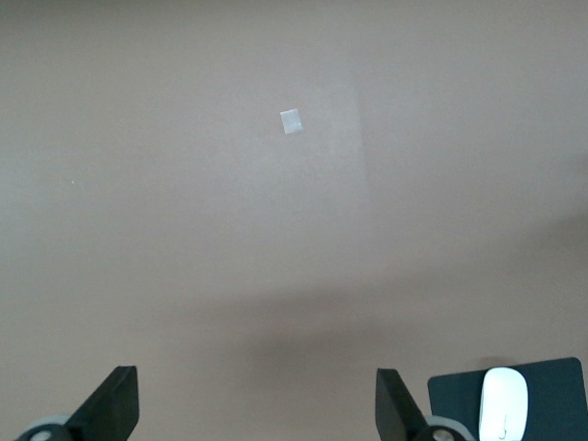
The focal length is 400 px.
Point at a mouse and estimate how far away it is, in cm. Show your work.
Location: (503, 413)
Endpoints: (480, 407), (527, 407)
Span in the image = 527 - 480 = 47 px
Actual span ≈ 6.1 cm
Depth = focal length * actual span / span in the image = 400 * 6.1 / 47 = 51.9 cm
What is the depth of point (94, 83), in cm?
56.3
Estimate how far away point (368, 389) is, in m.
0.562
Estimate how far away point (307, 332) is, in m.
0.564
